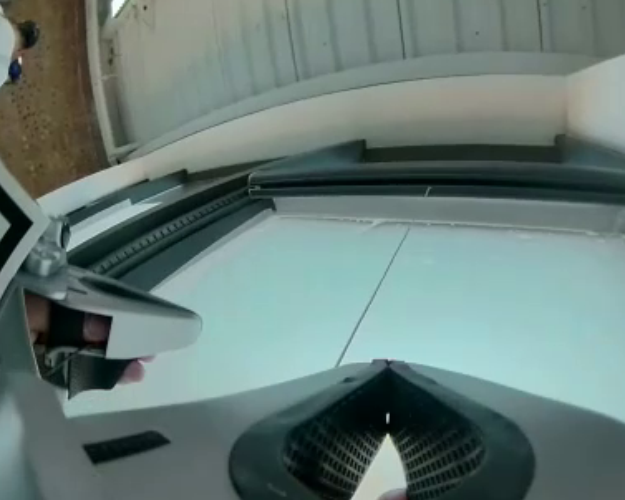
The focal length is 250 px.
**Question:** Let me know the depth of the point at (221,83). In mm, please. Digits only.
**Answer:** 1898

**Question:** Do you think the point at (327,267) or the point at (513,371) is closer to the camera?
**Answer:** point at (513,371)

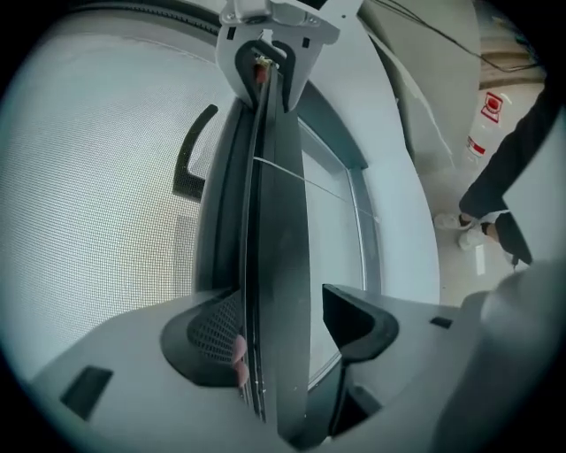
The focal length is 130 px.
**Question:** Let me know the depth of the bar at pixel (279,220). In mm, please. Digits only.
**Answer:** 138

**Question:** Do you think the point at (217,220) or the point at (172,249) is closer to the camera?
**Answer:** point at (217,220)

